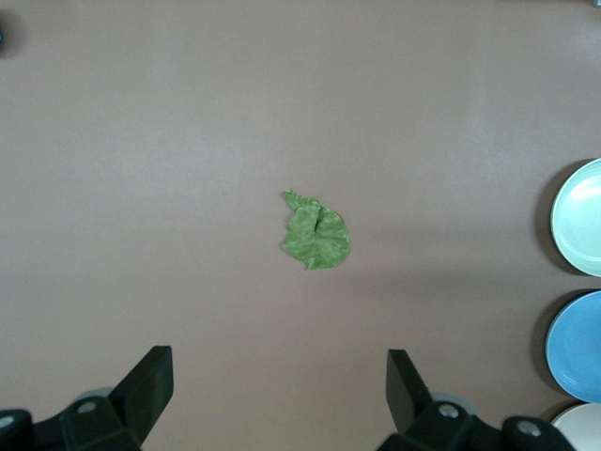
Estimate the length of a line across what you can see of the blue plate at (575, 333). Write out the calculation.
Real span ≈ 16.3 cm
Edges: (573, 302), (573, 396)
Span in pixels = 396 − 302 = 94 px
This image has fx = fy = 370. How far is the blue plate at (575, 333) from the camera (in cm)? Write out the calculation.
Depth = focal length × real span / span in pixels = 370 × 16.3 / 94 = 64.2 cm
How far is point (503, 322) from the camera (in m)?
0.62
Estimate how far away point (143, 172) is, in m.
0.60
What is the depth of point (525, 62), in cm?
58.4
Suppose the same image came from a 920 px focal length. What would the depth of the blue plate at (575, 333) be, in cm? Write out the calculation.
Depth = focal length × real span / span in pixels = 920 × 16.3 / 94 = 159.5 cm
